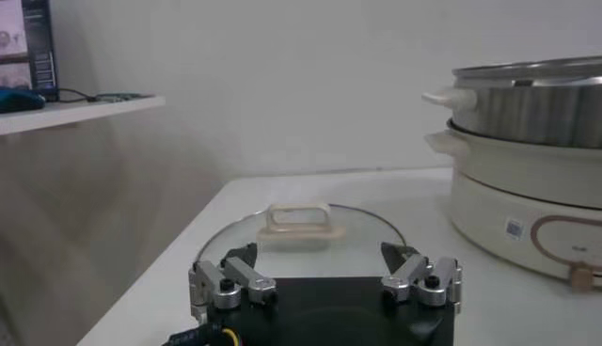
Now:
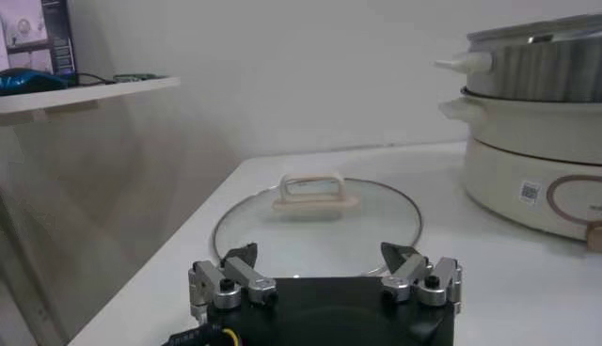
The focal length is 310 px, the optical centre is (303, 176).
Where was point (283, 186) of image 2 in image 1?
[269, 215]
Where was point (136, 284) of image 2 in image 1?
[111, 321]
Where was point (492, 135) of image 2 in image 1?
[477, 171]
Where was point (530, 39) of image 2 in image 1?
[513, 82]
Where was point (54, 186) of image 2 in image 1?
[27, 203]
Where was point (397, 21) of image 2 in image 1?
[384, 48]
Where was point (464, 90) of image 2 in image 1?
[449, 123]
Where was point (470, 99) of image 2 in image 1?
[455, 133]
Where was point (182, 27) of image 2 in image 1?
[169, 46]
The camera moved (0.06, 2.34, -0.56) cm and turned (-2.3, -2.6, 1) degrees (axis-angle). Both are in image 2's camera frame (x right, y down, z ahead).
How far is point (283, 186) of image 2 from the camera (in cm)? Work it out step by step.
Same point in image 1: (269, 215)
Lens distortion: small
Corrected for the turn = (269, 215) rotated by (2.3, 2.6, -1) degrees = (284, 203)
Shift in y = 203 - 186 = 17 px
Pixels from centre = 203 - 176 = 27 px
Depth = (focal length * move down - pixels from centre * move ahead) / shift = (310 * 2.34 - 27 * (-0.56)) / 17 = (725.4 - (-15.12)) / 17 = 740.52 / 17 = 43.6 cm
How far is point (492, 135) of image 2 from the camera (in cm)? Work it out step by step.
Same point in image 1: (477, 171)
Lens distortion: small
Corrected for the turn = (477, 171) rotated by (2.3, 2.6, -1) degrees = (496, 155)
Shift in y = 155 - 135 = 20 px
Pixels from centre = 155 - 176 = -21 px
Depth = (focal length * move down - pixels from centre * move ahead) / shift = (310 * 2.34 - (-21) * (-0.56)) / 20 = (725.4 - 11.76) / 20 = 713.64 / 20 = 35.7 cm
